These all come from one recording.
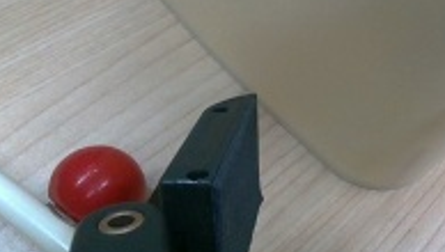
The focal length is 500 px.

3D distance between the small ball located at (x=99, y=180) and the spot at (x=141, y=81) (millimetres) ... 49
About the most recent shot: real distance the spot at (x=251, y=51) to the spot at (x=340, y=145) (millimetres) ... 41
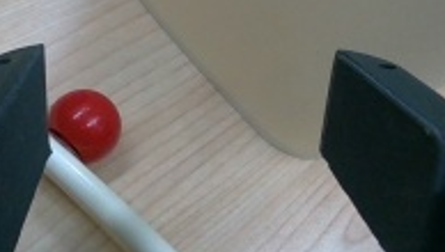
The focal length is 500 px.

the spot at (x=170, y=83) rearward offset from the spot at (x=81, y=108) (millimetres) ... 42
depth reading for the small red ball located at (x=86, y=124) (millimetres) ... 156
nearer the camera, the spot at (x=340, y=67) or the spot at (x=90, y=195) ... spot at (x=340, y=67)
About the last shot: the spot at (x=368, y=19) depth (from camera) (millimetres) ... 143
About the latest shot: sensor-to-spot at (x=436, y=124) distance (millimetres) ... 81
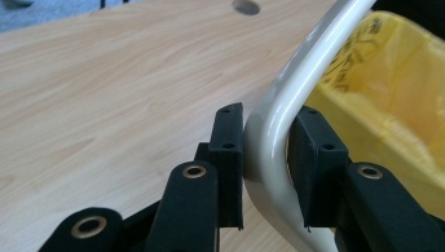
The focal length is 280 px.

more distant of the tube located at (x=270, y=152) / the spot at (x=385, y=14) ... spot at (x=385, y=14)
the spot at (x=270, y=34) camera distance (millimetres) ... 446
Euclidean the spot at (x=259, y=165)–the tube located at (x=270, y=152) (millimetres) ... 6
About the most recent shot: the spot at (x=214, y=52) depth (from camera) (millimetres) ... 399
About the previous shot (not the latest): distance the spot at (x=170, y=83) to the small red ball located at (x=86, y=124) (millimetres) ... 51
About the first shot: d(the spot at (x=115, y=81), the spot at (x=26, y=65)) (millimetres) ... 30
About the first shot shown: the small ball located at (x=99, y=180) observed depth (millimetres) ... 141
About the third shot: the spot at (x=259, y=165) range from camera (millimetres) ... 89
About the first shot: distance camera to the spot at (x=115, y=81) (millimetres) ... 180
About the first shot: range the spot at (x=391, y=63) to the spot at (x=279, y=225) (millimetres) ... 68
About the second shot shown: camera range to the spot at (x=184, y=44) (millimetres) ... 203
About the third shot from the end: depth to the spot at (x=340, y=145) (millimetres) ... 150
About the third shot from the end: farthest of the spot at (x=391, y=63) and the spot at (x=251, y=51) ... spot at (x=251, y=51)
